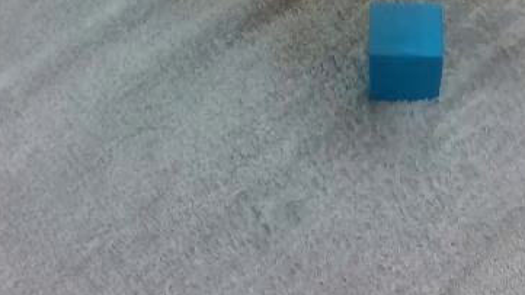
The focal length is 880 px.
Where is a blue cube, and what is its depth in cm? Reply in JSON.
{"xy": [407, 31], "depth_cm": 45.3}
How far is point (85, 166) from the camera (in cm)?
45.3
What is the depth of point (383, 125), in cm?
46.3
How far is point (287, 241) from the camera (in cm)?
42.6
